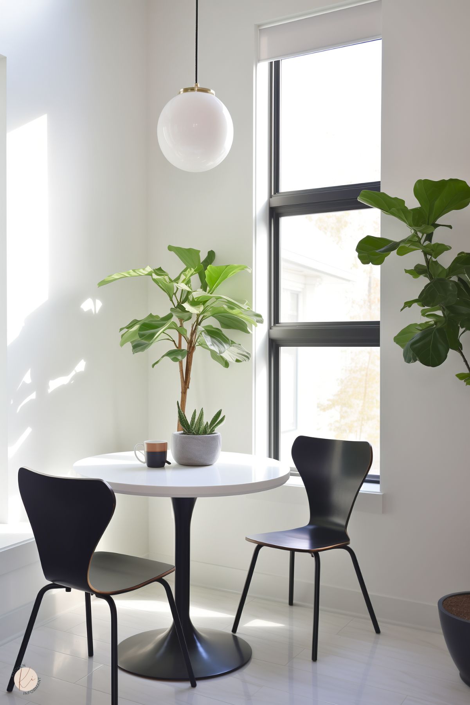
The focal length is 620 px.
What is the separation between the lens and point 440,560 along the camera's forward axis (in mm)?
2836

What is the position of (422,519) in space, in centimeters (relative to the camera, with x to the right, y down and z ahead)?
(86, 77, 288)

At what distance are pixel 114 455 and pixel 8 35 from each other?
1.92 metres

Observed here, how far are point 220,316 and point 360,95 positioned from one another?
1388 millimetres

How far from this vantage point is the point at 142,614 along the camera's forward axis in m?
2.98

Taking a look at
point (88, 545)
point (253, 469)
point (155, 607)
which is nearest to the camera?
point (88, 545)

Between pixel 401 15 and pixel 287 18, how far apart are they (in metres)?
0.62

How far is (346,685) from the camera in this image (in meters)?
2.33

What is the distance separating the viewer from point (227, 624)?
2871mm

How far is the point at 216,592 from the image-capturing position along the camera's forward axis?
3303mm

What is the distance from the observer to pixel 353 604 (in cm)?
302

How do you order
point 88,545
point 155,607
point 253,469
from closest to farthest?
point 88,545 < point 253,469 < point 155,607

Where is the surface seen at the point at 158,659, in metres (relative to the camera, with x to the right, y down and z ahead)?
(-0.30, 1.21, 2.46)

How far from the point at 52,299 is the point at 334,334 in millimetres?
1436

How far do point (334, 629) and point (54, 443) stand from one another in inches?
61.5

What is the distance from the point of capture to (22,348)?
2.81 m

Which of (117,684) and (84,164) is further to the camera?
(84,164)

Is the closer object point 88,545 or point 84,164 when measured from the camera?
point 88,545

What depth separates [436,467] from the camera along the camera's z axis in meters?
2.85

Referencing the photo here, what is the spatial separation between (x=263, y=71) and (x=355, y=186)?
0.84 metres

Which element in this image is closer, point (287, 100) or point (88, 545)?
point (88, 545)

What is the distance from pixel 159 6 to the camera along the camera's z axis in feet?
11.8

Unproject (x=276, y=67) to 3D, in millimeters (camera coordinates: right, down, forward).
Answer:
(233, -1599, 3502)
